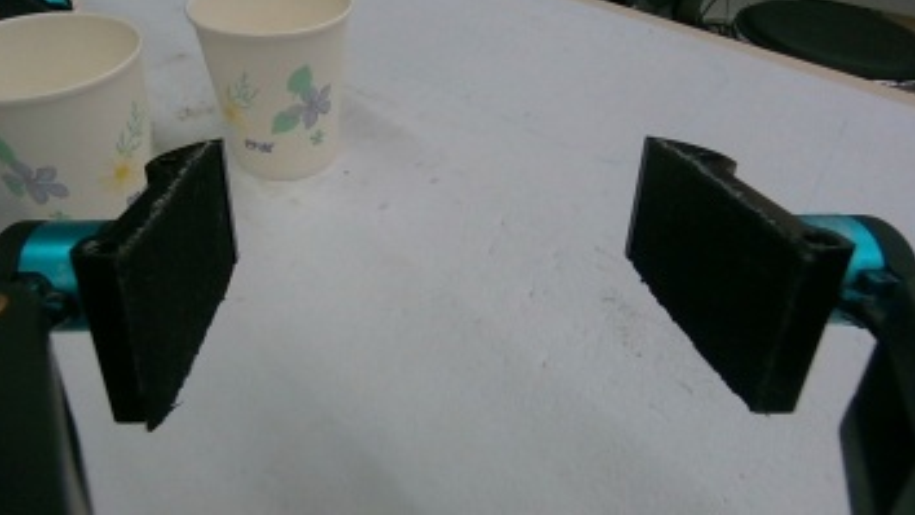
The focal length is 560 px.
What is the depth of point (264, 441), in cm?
18.0
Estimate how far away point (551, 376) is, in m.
0.20
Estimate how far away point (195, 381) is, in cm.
19.5
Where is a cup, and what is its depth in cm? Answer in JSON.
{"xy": [267, 19], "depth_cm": 28.1}
